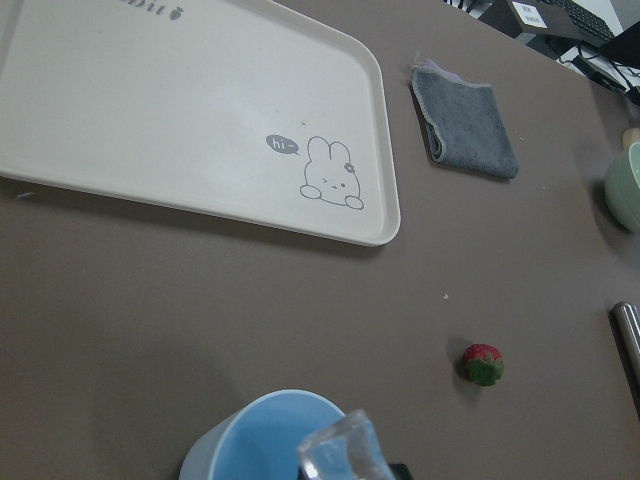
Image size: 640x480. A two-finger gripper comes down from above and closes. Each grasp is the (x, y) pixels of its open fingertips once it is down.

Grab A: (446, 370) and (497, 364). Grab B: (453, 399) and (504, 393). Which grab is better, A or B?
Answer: A

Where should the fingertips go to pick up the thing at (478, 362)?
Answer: [[467, 404], [480, 333]]

